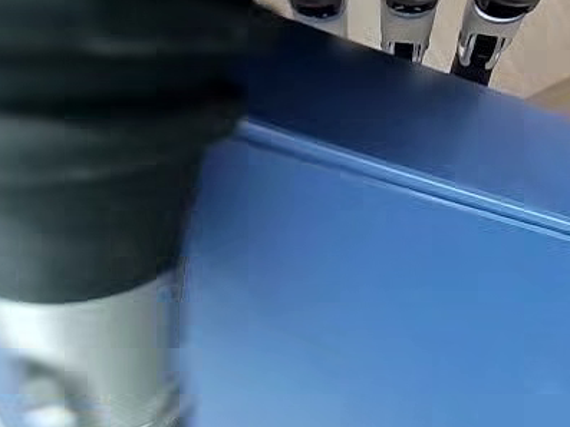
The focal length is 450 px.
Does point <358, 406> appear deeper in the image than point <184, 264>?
Yes.
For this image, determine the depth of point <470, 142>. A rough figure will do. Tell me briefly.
The photo places point <470, 142> at a depth of 84 mm.
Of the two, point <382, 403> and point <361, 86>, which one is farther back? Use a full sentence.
Ranking point <382, 403> and point <361, 86> by depth, the farther comes out as point <382, 403>.
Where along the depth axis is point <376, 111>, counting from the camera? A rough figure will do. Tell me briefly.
The depth of point <376, 111> is 82 mm.
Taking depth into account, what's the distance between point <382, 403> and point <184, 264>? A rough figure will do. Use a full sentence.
The actual distance between point <382, 403> and point <184, 264> is close to 74 mm.
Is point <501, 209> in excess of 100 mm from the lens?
No.
